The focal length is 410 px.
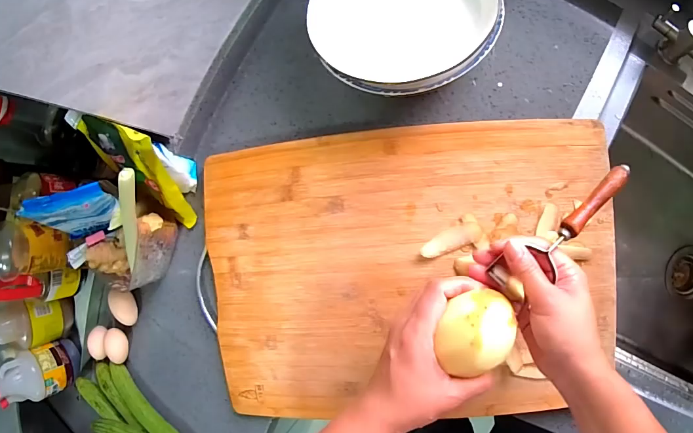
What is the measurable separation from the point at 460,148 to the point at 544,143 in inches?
3.55

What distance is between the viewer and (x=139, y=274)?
44.5 cm

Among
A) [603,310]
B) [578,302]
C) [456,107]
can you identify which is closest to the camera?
[578,302]

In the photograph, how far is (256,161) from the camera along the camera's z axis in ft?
1.532

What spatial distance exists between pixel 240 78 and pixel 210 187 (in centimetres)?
14.4

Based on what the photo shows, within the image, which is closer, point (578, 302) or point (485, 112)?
point (578, 302)

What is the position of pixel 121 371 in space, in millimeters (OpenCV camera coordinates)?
(-372, 223, 533)

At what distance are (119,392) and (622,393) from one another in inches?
25.96

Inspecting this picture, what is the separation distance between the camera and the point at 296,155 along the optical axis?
45.7cm

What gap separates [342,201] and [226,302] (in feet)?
0.634

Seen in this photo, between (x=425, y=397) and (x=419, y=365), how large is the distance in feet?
0.090

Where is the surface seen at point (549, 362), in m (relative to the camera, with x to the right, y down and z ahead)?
(0.153, 0.113, 0.267)

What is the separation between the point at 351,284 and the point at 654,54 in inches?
18.84

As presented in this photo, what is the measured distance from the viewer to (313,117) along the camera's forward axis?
47.2 centimetres

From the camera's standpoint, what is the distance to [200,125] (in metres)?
0.501

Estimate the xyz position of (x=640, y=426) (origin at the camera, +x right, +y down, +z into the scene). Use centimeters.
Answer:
(21.7, 16.2, 21.7)

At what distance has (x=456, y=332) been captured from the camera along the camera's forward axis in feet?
0.934

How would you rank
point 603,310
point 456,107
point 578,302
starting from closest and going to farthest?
1. point 578,302
2. point 603,310
3. point 456,107

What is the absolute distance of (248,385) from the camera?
0.471 meters

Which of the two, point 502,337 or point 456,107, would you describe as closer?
point 502,337

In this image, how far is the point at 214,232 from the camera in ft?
1.590

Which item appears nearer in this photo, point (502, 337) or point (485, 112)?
point (502, 337)

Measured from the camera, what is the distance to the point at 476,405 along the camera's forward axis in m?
0.391
